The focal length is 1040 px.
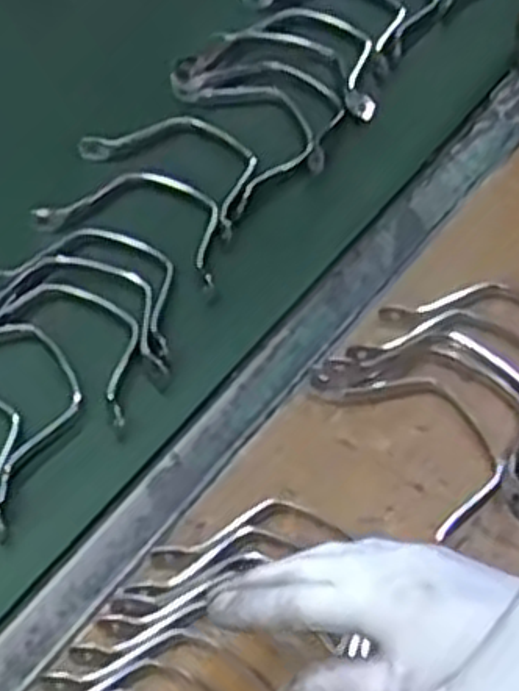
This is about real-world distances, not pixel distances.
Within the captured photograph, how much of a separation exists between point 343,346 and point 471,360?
80mm

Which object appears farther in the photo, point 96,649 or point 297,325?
point 297,325

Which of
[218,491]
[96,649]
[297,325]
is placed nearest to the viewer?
[96,649]

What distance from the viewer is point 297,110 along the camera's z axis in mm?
771

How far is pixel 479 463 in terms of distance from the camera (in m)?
0.591

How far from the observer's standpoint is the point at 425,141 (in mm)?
769

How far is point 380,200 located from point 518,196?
0.307ft

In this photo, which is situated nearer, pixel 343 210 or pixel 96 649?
pixel 96 649

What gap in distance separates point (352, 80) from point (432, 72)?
0.198ft

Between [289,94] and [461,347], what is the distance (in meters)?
0.258

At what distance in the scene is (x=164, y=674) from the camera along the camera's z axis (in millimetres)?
528

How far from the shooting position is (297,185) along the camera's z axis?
73.1 cm

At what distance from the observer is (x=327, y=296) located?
26.58 inches

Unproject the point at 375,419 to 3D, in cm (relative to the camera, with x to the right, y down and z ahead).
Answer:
(6.9, 4.5, 61.8)

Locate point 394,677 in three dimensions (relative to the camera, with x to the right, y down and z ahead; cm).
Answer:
(5.3, 13.1, 40.1)

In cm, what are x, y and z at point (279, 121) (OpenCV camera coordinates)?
(1.4, -16.2, 76.7)

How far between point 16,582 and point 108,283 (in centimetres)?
20.5

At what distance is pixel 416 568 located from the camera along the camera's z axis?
0.422 meters

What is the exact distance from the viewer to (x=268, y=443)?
610 mm

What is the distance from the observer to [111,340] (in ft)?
2.123

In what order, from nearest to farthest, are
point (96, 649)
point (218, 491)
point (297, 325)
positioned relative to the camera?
1. point (96, 649)
2. point (218, 491)
3. point (297, 325)

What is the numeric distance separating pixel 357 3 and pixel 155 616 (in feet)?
1.724
